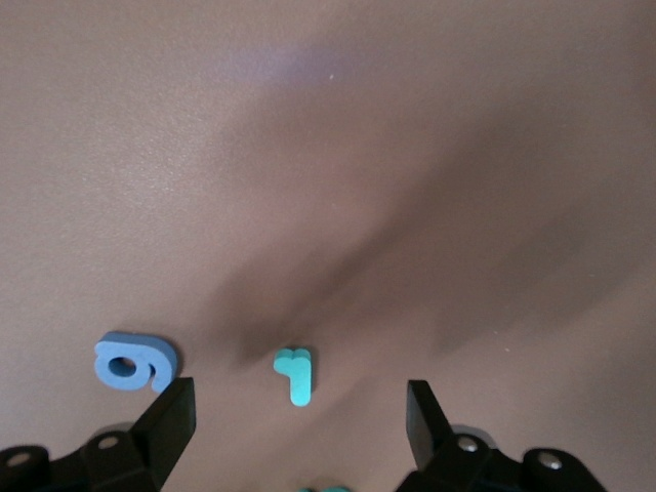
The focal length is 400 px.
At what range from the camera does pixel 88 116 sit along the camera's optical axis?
0.15 metres

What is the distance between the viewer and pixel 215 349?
0.18 metres

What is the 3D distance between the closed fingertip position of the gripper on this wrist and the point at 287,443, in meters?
0.05

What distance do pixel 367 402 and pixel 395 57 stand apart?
15.3 cm

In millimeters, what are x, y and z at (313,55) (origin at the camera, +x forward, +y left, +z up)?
(149, 7, 72)

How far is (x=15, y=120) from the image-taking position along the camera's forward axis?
150mm

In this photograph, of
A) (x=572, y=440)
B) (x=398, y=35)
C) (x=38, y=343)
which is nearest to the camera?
(x=398, y=35)

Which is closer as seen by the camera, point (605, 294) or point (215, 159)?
point (215, 159)

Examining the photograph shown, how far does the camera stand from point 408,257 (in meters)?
0.17

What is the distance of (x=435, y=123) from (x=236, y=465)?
18.8 centimetres

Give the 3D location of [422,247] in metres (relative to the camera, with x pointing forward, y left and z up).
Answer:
(0.172, -0.040, 0.000)

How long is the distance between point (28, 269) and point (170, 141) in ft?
0.27

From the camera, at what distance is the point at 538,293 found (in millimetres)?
180

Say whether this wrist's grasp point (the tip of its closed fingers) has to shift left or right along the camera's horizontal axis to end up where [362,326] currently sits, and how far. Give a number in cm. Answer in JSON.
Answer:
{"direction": "right", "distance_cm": 2.5}

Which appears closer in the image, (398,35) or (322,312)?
(398,35)

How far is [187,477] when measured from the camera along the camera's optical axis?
0.20 m

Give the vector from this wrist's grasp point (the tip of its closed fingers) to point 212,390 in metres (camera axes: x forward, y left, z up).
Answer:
(0.022, 0.045, -0.007)

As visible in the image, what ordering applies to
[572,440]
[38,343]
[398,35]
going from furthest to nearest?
1. [572,440]
2. [38,343]
3. [398,35]

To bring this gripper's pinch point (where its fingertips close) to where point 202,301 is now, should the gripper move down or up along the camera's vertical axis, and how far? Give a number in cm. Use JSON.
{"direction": "up", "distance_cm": 3.6}

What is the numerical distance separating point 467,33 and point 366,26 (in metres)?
0.04

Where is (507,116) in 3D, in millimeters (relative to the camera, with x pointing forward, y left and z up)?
(158, -71, 53)

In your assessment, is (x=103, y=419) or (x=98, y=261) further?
(x=103, y=419)

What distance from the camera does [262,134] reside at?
0.512ft

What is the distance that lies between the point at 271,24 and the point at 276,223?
7.5 cm

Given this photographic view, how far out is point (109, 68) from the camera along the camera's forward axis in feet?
0.48

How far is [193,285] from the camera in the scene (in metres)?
0.17

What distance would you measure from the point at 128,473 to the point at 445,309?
0.14 metres
